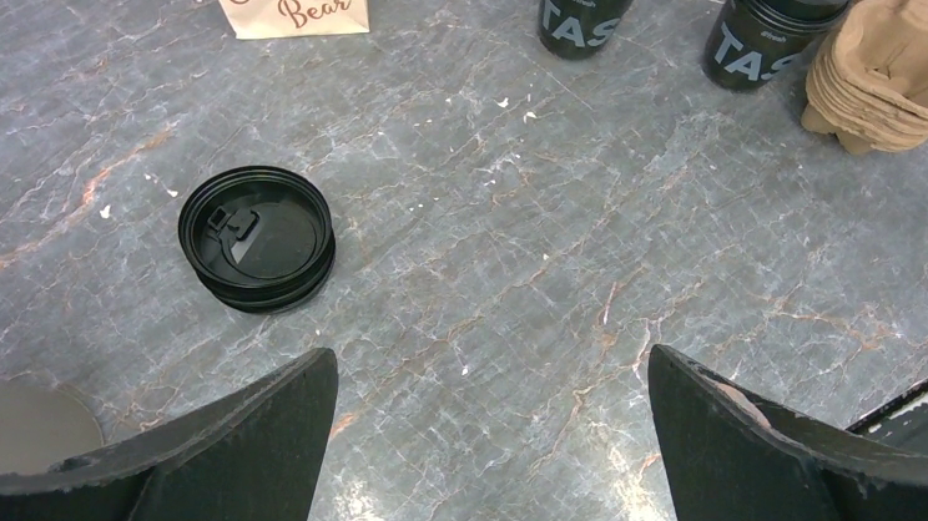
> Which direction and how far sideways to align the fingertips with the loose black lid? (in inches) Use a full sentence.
Lining my fingers up with the loose black lid takes a sideways move of 6.1 in left.
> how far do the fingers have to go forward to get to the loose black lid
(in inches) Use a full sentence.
Moving straight along its axis, the tool tip reaches the level of the loose black lid after 6.8 in.
